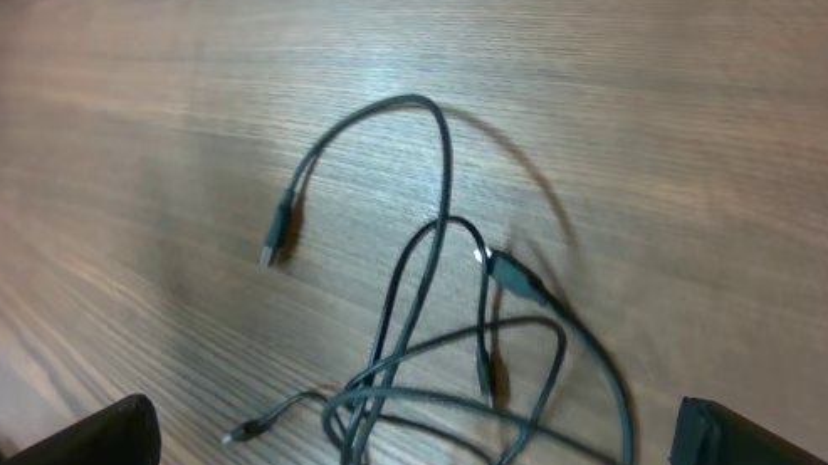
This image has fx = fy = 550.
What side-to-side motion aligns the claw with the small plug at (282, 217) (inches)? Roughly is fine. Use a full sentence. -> With respect to the gripper tips, the lateral displacement of the small plug at (282, 217) is 3 inches left.
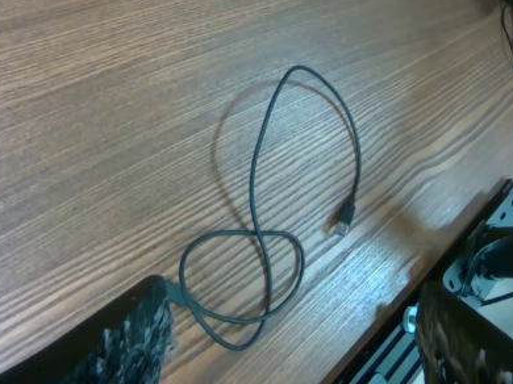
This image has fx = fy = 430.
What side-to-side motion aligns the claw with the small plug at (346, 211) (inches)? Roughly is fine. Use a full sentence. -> With respect to the gripper tips, the lateral displacement of the small plug at (346, 211) is 2 inches right.
